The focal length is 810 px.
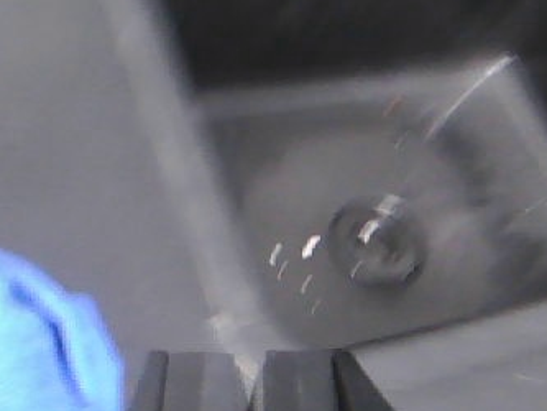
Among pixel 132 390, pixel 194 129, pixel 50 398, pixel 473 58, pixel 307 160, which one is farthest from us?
pixel 473 58

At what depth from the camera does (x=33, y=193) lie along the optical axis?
40.5 cm

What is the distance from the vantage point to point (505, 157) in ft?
2.96

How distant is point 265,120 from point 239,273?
46.4 centimetres

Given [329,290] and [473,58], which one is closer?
[329,290]

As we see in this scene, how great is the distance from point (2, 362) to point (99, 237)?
113 millimetres

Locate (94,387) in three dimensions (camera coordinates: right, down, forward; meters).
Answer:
(-0.068, 0.069, 0.309)

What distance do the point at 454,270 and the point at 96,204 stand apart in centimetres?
49.3

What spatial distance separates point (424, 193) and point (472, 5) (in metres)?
0.20

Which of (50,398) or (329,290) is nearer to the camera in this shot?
(50,398)

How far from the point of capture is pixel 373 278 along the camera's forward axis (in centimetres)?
79.2

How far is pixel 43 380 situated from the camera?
11.68 inches

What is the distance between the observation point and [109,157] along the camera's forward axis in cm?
42.8

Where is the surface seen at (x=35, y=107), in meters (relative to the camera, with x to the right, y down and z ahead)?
(-0.128, -0.053, 0.435)

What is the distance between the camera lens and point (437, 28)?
86.1 centimetres

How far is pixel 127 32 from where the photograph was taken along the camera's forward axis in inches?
19.02

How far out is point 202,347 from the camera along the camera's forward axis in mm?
380

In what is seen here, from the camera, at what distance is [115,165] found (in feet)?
1.40

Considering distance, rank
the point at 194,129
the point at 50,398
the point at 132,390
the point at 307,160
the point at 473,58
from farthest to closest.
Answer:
the point at 473,58
the point at 307,160
the point at 194,129
the point at 132,390
the point at 50,398

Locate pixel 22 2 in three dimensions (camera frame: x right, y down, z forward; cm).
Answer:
(-14.8, -12.0, 47.8)

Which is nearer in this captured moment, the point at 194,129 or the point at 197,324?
the point at 197,324

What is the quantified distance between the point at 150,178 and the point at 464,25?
54.6 centimetres

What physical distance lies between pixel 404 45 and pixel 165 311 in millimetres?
560
